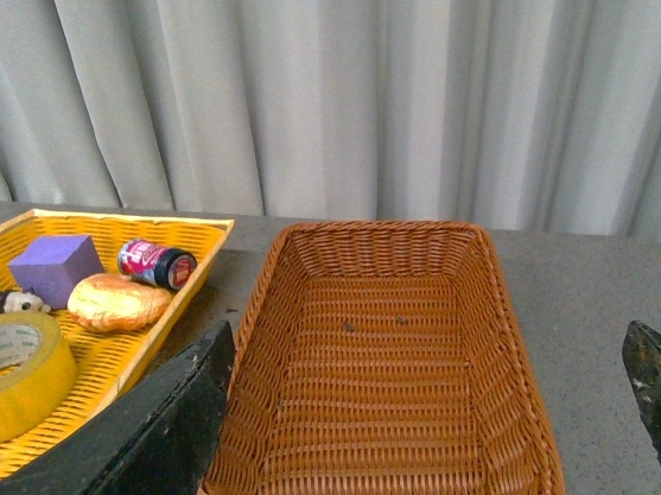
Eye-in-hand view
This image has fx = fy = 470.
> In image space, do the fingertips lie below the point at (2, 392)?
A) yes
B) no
B
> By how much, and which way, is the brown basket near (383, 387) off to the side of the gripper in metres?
0.005 m left
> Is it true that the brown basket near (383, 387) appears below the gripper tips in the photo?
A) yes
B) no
A
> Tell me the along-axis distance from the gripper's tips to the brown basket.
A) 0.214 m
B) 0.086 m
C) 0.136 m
A
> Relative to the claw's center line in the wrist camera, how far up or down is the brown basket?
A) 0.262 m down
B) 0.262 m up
A
